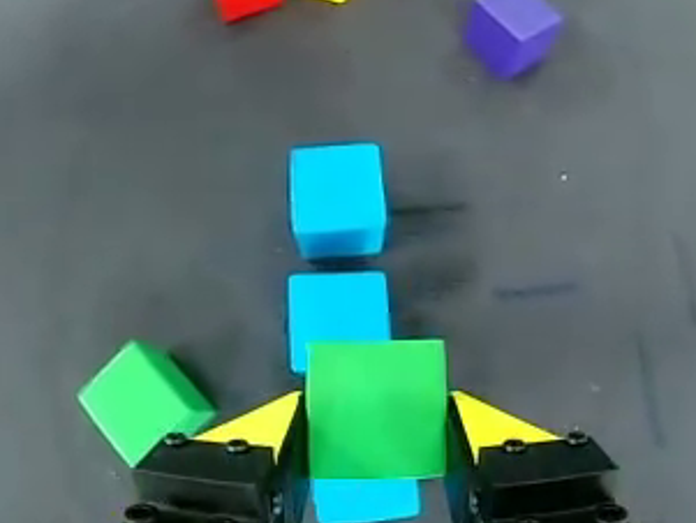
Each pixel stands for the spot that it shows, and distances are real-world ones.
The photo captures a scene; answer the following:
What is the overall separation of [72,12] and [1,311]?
0.171 meters

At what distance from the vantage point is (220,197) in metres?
0.189

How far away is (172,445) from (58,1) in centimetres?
28.1

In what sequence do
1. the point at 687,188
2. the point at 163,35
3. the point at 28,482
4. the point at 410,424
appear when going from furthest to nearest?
1. the point at 163,35
2. the point at 687,188
3. the point at 28,482
4. the point at 410,424

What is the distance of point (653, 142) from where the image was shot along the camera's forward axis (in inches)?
7.62

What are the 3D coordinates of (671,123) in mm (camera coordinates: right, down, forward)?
(159, -66, 197)

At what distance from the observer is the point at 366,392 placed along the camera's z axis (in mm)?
96

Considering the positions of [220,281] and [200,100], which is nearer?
[220,281]

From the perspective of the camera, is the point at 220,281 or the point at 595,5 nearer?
the point at 220,281

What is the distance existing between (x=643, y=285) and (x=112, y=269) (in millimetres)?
215

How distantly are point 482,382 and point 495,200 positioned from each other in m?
0.072

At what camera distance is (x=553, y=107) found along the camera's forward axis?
0.199 metres

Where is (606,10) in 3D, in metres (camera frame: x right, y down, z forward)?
(0.143, -0.139, 0.219)

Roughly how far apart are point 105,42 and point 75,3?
0.169ft

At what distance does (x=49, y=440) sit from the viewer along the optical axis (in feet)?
0.527

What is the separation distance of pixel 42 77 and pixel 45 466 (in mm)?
190

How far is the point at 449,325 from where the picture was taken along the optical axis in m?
0.173

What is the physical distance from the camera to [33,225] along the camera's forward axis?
187 mm

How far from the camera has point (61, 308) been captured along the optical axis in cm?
17.6

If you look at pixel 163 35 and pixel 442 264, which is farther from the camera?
pixel 163 35

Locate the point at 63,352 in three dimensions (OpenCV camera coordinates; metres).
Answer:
(-0.115, 0.038, 0.171)

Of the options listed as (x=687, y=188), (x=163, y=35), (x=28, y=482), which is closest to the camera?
(x=28, y=482)

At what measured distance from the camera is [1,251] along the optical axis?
0.602 feet
